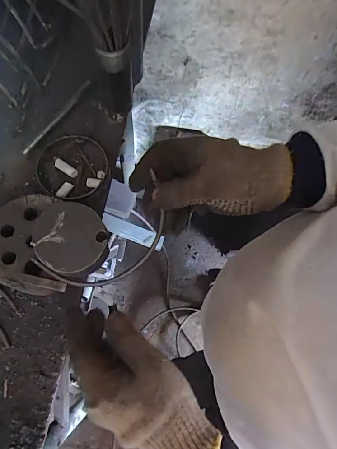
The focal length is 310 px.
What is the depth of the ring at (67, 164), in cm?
40.6
